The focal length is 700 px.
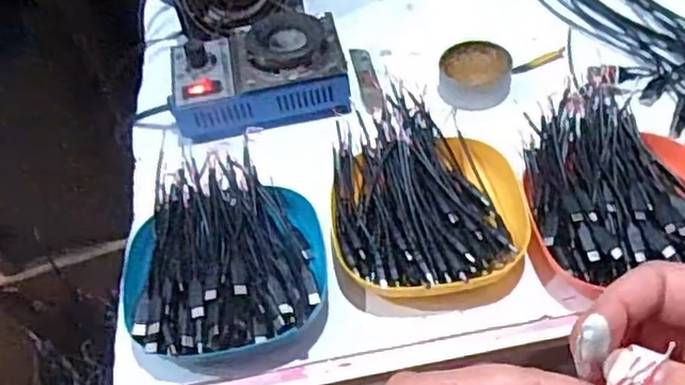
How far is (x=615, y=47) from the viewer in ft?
2.07

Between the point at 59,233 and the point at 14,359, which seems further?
the point at 59,233

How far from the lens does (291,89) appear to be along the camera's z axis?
60.1 centimetres

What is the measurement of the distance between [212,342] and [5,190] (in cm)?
89.7

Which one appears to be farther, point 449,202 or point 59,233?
point 59,233

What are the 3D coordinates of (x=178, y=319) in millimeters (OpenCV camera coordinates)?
(-104, 82, 448)

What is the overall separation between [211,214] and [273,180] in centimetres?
5.4

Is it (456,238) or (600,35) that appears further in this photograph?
(600,35)

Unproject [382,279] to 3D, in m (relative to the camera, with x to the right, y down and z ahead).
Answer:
(0.028, 0.060, 0.470)

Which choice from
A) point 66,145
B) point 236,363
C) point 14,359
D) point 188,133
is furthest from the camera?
point 66,145

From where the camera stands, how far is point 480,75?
599 millimetres

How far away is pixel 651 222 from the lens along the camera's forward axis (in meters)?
0.46

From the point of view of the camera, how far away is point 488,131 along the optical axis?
532 millimetres

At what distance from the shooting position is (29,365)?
90.1 cm

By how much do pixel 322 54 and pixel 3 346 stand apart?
1.895ft

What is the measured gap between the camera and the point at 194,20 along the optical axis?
0.69 meters

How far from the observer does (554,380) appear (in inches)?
8.88

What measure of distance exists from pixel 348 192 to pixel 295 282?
0.274 ft

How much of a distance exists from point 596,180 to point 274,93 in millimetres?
274

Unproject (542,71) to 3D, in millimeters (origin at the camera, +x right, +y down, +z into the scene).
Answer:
(179, -107, 620)

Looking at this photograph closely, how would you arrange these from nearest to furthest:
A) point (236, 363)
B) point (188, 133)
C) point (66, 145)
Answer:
point (236, 363) < point (188, 133) < point (66, 145)

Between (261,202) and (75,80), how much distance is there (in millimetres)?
870

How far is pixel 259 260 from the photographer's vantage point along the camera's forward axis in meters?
0.48
